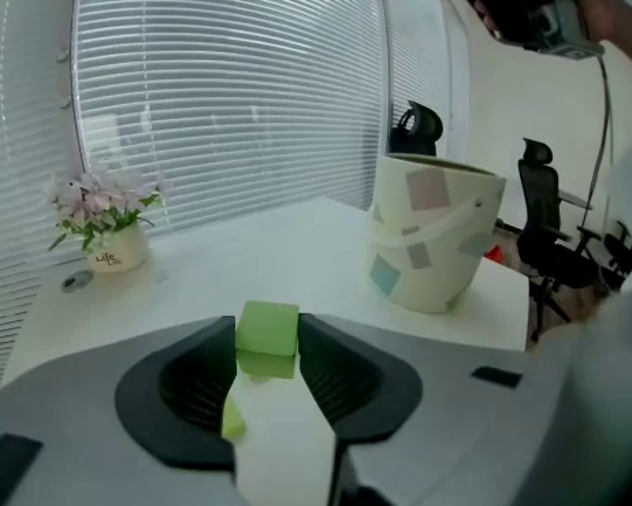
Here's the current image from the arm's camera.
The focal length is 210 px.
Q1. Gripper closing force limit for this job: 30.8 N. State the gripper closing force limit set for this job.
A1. 30.8 N

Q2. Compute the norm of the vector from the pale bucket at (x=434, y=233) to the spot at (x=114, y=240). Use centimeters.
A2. They're about 47.5 cm apart.

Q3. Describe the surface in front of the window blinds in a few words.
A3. A smooth white tabletop

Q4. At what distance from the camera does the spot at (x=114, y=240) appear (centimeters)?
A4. Close to 24.5 cm.

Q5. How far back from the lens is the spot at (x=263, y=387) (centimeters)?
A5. I'd estimate 18.8 cm.

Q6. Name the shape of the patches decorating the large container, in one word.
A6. Square

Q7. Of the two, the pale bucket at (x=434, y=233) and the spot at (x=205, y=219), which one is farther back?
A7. The spot at (x=205, y=219), I'd say.

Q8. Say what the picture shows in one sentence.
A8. A gripper holds a light green block over a white table with a potted flower and a patterned bucket, with window blinds and black office chairs behind.

